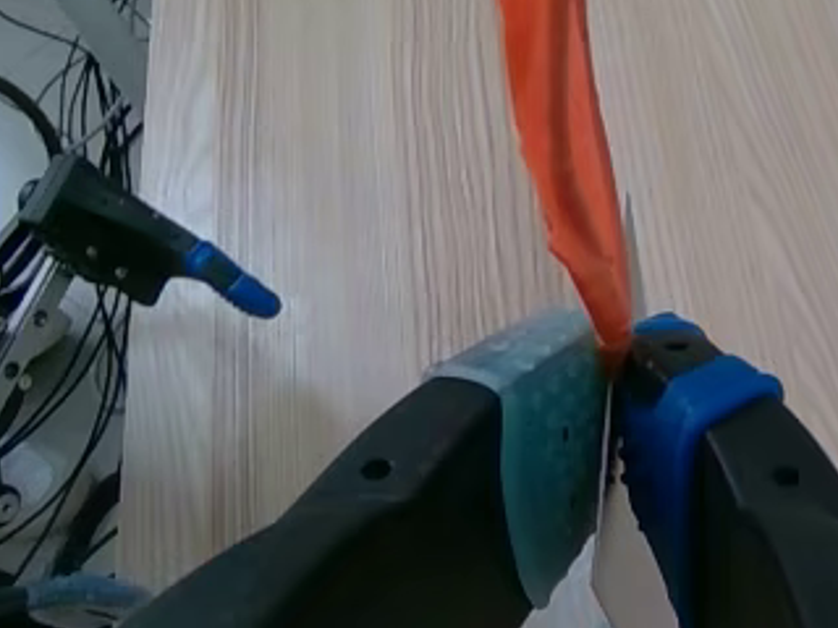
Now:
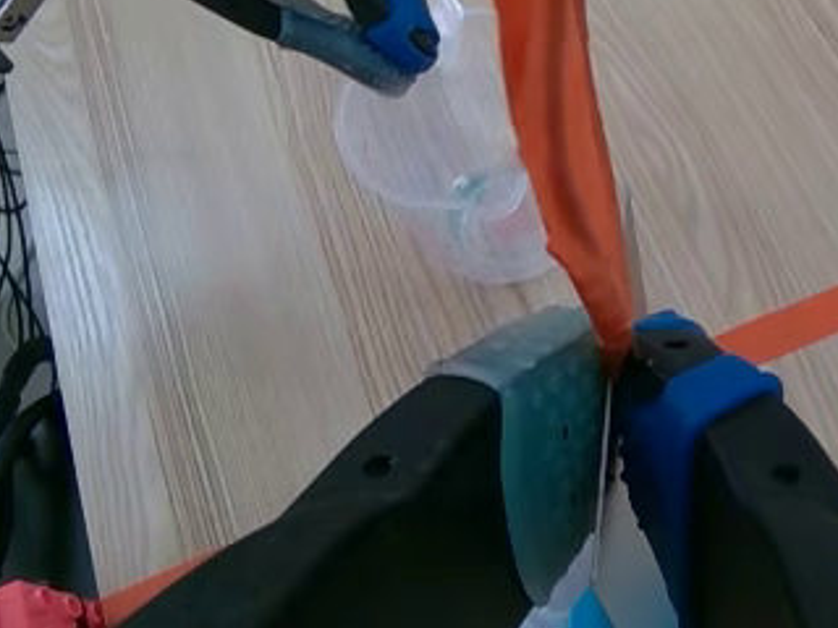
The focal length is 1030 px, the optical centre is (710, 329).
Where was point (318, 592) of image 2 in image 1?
on the gripper
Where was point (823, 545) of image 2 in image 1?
on the gripper
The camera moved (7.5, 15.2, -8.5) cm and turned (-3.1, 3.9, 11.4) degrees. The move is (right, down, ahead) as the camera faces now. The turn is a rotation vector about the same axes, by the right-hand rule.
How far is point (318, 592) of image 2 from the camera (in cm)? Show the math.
Match in image 1: it moves with the camera, so can't triangulate
Estimated depth ≈ 7.5 cm
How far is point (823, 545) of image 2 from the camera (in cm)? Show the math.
Match in image 1: it moves with the camera, so can't triangulate
Estimated depth ≈ 8.1 cm
